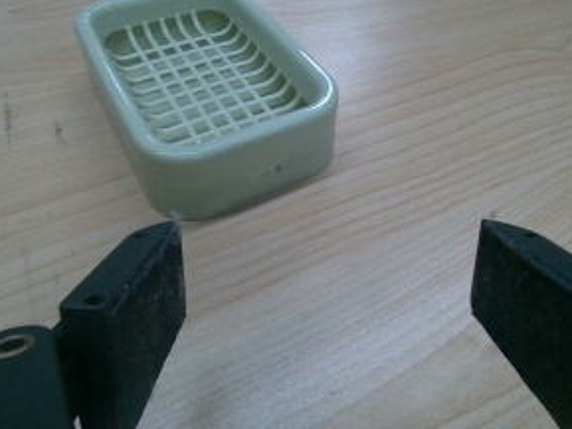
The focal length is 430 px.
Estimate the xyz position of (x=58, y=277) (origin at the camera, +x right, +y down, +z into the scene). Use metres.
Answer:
(-0.083, 0.023, 0.155)

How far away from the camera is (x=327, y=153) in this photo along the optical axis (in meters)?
0.187

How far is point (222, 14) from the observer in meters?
0.229

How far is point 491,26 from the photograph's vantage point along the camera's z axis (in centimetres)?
27.7

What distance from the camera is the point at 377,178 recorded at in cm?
19.1

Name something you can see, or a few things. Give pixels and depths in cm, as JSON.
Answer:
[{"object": "soap dish", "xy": [206, 91], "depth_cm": 19.7}]

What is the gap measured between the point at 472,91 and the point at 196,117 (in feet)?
0.486

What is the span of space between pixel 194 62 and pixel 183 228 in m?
0.087

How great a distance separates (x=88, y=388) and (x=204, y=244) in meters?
0.100

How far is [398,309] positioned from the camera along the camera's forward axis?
0.503 feet

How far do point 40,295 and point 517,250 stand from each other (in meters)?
0.150

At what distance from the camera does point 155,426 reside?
0.127 m

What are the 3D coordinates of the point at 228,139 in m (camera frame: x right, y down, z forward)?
(-0.021, -0.027, 0.156)

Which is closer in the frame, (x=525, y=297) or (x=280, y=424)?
(x=525, y=297)

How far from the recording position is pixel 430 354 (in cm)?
14.3

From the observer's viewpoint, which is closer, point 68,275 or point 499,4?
point 68,275

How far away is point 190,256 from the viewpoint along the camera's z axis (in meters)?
0.163

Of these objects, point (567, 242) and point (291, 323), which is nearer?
point (291, 323)
